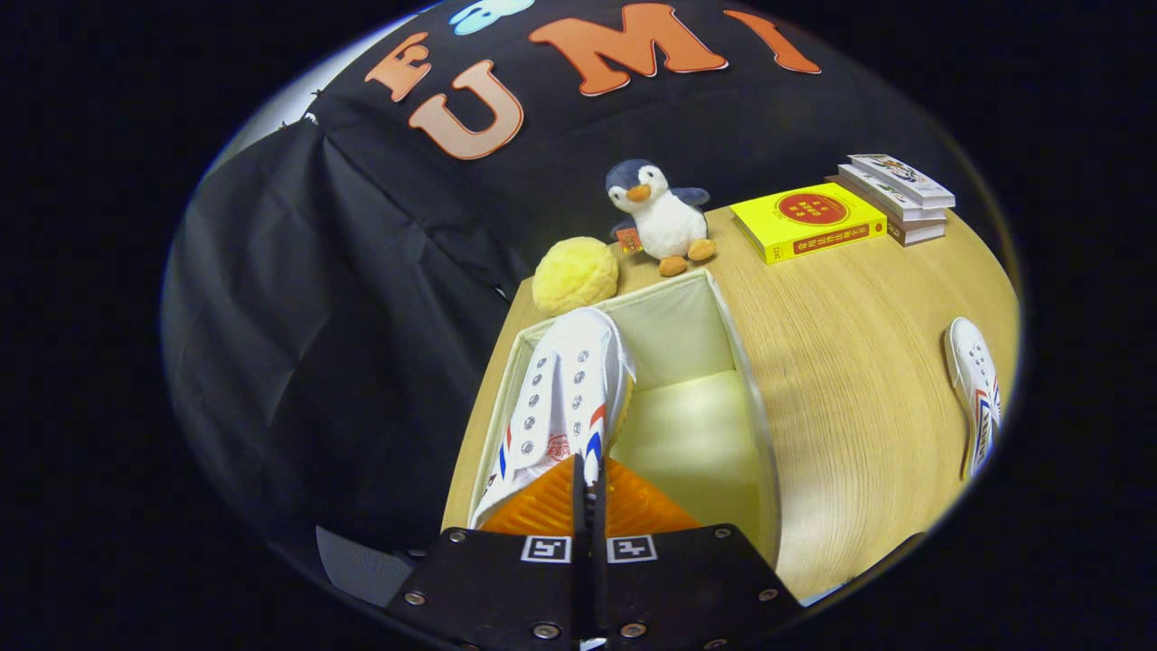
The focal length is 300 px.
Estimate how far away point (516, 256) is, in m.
0.959
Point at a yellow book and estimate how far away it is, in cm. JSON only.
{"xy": [807, 220], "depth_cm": 35.4}
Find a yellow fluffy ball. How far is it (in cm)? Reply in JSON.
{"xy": [575, 274], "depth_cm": 46.9}
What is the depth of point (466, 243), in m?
0.897
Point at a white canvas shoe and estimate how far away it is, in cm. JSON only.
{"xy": [561, 399], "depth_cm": 16.4}
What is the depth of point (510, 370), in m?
0.263
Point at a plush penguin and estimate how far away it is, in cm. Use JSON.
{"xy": [661, 218], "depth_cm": 44.0}
